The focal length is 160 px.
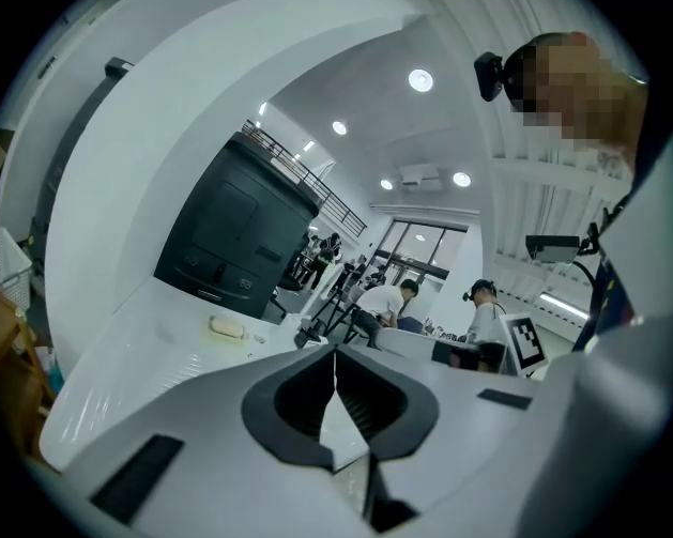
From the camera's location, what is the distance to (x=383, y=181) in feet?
17.667

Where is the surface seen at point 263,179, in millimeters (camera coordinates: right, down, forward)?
(-270, -334, 523)

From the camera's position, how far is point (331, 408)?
1.217 ft

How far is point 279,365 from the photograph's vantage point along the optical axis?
0.251ft

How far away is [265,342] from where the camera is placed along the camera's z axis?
1.545 ft

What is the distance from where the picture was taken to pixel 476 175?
3065 millimetres

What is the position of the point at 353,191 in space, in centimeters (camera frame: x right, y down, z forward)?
(70.1, -315.4, 619.7)

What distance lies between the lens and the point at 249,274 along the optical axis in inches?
24.29

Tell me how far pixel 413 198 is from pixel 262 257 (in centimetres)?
620.8

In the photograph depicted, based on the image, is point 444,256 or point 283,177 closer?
point 283,177

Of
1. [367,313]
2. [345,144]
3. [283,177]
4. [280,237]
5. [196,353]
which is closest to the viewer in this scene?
[196,353]

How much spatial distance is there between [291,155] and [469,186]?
5462 millimetres

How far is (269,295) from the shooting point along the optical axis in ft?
2.331

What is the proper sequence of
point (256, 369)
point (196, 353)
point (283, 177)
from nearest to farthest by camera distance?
1. point (256, 369)
2. point (196, 353)
3. point (283, 177)

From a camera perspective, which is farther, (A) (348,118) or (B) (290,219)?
(A) (348,118)

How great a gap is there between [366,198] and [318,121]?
3603mm

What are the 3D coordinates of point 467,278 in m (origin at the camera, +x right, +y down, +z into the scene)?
(3.536, 0.272, 3.690)

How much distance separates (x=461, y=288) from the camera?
370.3 centimetres

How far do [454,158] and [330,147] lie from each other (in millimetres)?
4036

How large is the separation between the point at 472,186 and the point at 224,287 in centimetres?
564.6

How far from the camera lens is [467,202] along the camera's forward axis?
3946mm

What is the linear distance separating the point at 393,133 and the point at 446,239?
146.43 inches

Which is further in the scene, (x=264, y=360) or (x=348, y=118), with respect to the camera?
(x=348, y=118)
